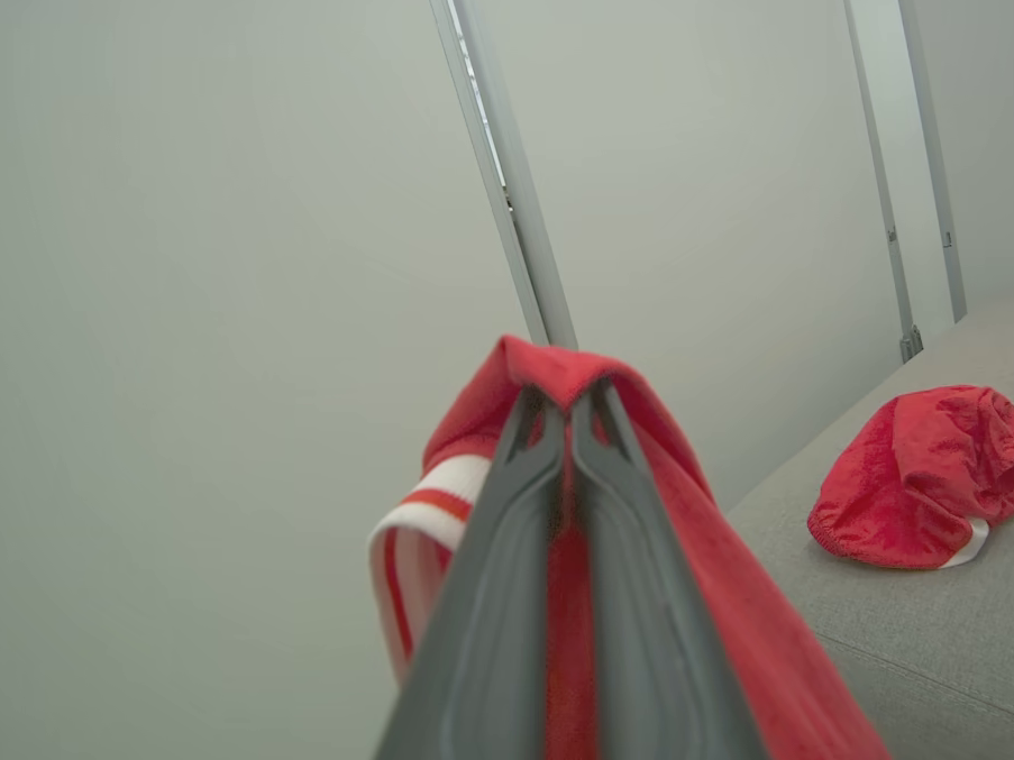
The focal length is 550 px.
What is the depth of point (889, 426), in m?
0.517
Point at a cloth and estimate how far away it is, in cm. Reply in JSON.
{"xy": [943, 466], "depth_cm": 42.4}
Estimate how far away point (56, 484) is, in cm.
46.2
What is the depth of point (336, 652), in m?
0.604
